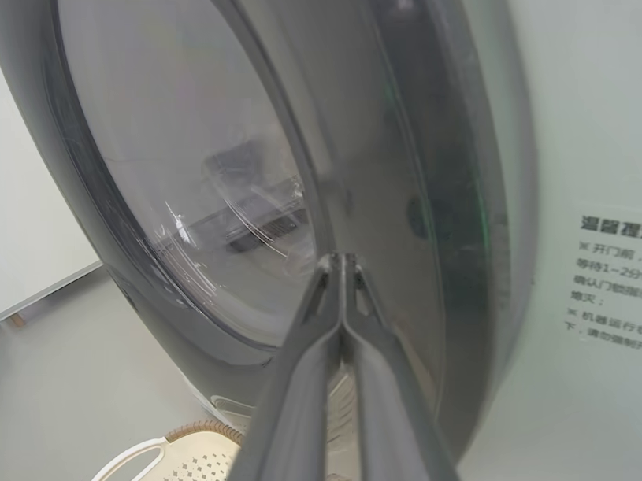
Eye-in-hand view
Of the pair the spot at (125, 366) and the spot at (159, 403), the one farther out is the spot at (125, 366).
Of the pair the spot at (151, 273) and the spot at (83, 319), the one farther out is the spot at (83, 319).
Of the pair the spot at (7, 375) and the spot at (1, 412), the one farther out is the spot at (7, 375).
